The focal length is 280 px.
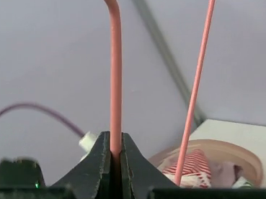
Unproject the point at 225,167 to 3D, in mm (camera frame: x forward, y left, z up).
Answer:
(742, -239, -178)

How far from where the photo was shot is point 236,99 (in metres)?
0.961

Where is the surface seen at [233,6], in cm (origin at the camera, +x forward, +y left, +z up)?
(75.3, -26.2, 24.6)

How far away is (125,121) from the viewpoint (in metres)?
1.003

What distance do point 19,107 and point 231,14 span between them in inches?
25.45

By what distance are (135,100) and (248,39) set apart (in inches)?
16.59

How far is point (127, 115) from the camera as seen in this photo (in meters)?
1.003

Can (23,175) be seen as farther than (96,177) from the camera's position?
Yes

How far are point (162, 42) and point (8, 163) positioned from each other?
0.803m

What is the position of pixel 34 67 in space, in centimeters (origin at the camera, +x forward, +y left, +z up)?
(82.3, 29.1, 9.6)

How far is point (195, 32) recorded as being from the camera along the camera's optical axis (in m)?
0.913

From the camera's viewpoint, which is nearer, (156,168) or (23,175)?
(156,168)

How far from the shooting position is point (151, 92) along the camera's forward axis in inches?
41.53

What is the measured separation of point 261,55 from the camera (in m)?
0.783

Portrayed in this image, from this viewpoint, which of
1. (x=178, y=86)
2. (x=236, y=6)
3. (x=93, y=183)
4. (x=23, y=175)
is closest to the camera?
(x=93, y=183)

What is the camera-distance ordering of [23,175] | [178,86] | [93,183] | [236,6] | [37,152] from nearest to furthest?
[93,183]
[23,175]
[236,6]
[37,152]
[178,86]

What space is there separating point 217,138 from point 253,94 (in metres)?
0.206

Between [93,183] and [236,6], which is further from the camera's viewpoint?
[236,6]

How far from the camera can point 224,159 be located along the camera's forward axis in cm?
77.4

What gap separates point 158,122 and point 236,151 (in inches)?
15.18

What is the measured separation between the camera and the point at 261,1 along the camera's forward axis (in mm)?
689

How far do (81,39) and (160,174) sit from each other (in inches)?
33.50

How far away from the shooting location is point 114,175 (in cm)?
11.3
